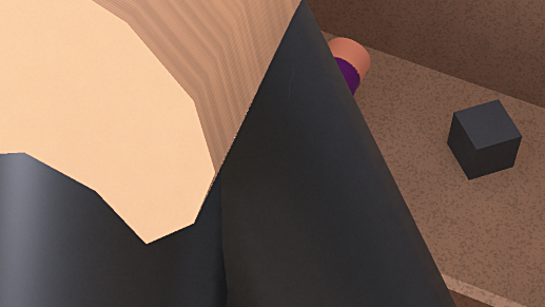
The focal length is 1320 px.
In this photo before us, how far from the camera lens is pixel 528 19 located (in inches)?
31.22

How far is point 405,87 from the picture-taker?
2.791 ft

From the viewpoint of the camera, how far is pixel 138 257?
0.305 m

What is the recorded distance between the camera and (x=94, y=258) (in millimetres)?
301

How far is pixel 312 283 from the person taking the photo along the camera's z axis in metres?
0.343

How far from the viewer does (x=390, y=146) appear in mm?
821

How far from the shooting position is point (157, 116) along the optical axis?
265 millimetres

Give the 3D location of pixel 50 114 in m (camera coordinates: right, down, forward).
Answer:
(-0.047, -0.008, 0.278)

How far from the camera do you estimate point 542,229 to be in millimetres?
786

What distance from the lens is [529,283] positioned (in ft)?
2.504
